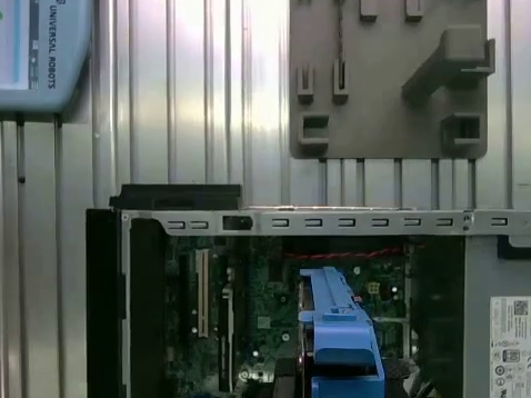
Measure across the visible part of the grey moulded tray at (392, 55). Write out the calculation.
Actual size: about 20.2 cm
Edge pixels: (290, 51), (493, 51)
Size in pixels = 493 - 290 = 203 px
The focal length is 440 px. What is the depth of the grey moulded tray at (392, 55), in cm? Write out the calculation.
Distance = focal length * actual size / size in pixels = 440 * 20.2 / 203 = 43.8 cm
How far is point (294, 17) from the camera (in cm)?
45.9
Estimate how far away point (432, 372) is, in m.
0.381
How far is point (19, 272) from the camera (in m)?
0.464
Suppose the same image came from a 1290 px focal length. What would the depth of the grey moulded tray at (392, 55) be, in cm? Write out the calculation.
Distance = focal length * actual size / size in pixels = 1290 * 20.2 / 203 = 128.4 cm
